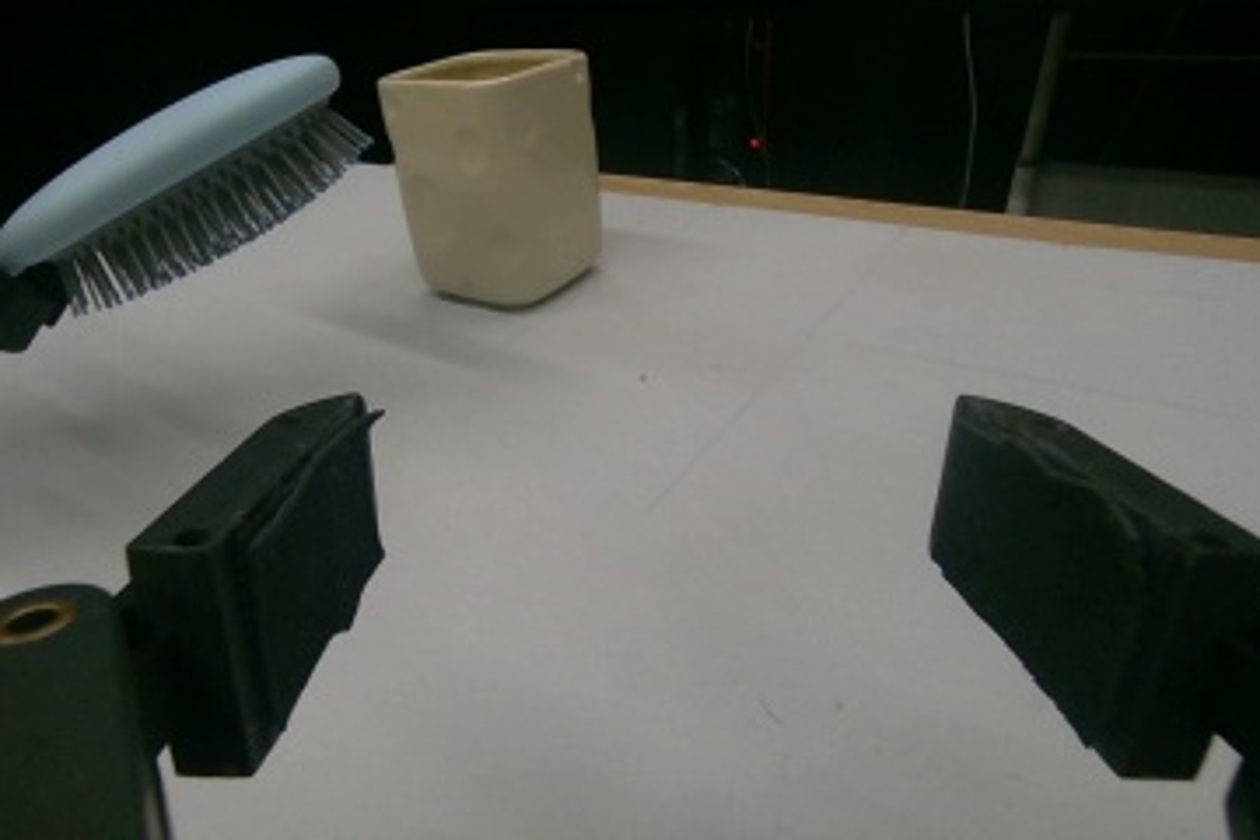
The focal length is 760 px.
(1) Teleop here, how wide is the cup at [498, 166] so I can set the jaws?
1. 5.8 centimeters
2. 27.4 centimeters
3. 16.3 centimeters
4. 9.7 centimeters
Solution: 4
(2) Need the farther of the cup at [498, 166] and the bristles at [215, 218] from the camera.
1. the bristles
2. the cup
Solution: 2
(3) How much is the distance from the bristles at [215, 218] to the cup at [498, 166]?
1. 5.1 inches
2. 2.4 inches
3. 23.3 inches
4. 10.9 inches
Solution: 1
